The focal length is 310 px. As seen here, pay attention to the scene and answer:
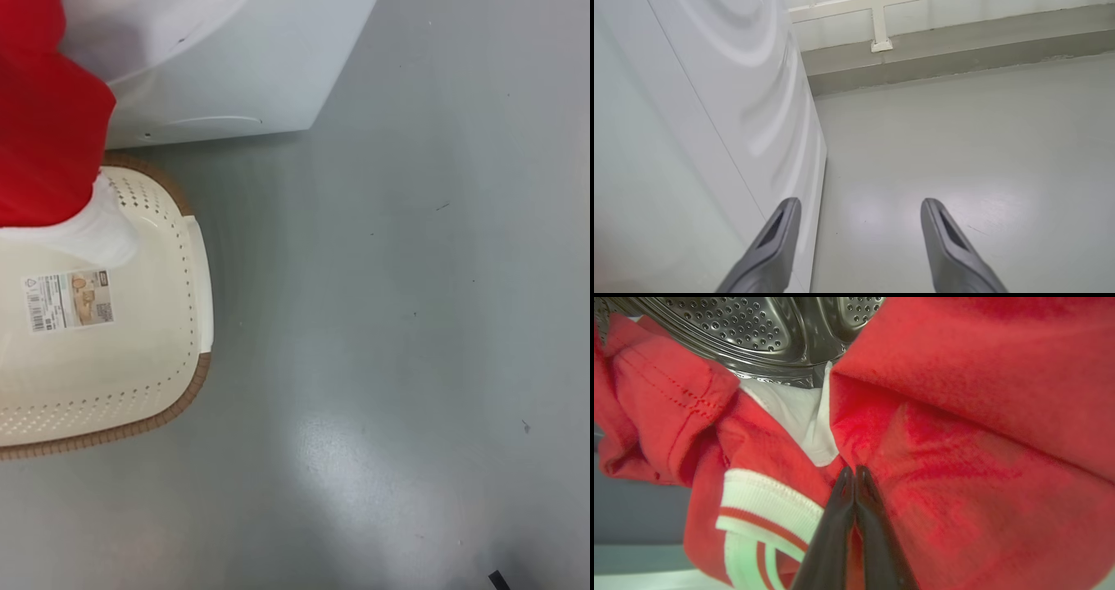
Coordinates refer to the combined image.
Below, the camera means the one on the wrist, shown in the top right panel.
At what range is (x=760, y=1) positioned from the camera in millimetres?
436

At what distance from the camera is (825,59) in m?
1.145

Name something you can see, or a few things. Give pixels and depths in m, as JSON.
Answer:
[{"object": "raised grey kerb", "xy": [1013, 27], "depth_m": 1.067}]

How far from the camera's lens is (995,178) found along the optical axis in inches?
24.02

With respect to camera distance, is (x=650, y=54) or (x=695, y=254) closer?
(x=650, y=54)

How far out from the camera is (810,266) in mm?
473

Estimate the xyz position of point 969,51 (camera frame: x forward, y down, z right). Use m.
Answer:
(0.979, -0.291, 0.347)

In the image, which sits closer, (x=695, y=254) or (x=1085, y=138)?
(x=695, y=254)

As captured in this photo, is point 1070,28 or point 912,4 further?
point 912,4

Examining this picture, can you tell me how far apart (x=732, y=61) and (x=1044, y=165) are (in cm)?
59.9

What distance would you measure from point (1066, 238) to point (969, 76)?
624 millimetres

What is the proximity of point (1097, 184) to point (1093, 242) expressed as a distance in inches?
5.57

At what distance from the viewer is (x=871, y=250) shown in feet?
1.698

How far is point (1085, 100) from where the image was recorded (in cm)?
77.3

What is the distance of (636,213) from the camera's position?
0.844ft

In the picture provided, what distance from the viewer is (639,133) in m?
0.210

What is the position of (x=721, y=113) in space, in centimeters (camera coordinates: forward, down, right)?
(28.4, -3.0, -12.5)

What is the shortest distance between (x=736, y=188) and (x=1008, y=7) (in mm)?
1206
